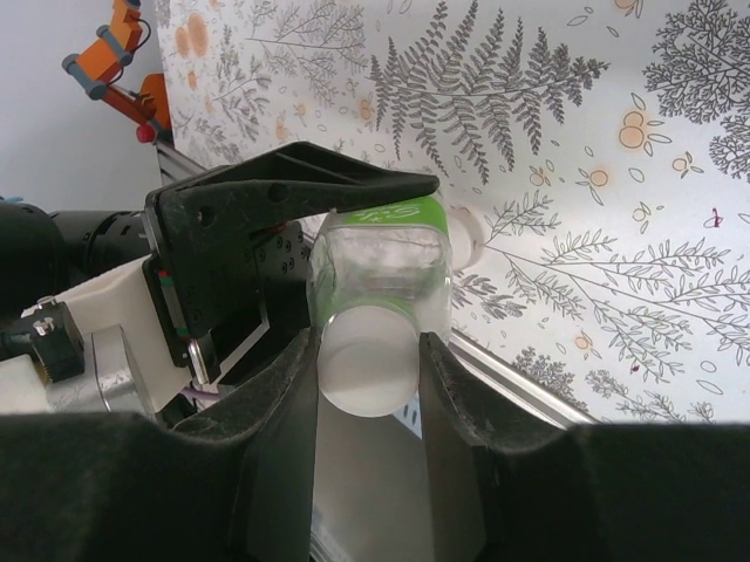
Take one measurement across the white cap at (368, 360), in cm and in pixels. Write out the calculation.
Real size ~ 3.5 cm
Edge pixels: (368, 306), (368, 416)
Apparent size = 416 - 306 = 110 px
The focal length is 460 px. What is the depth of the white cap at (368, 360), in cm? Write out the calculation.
Distance from the camera = focal length * real size / apparent size = 460 * 3.5 / 110 = 14.6 cm
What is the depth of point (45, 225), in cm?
20.8
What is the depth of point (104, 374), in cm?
14.3
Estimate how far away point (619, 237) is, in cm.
23.4
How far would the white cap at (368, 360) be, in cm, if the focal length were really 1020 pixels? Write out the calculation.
Distance from the camera = focal length * real size / apparent size = 1020 * 3.5 / 110 = 32.5 cm
